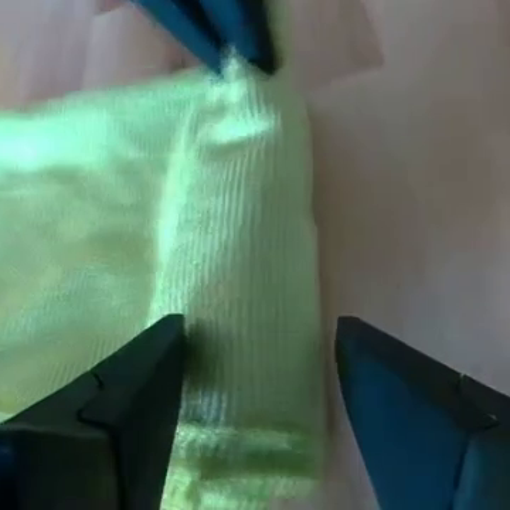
The lateral correction needed for the green towel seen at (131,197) is to the left.
Along the gripper's pointing direction, the green towel lies ahead of the fingertips by 6.5 cm.
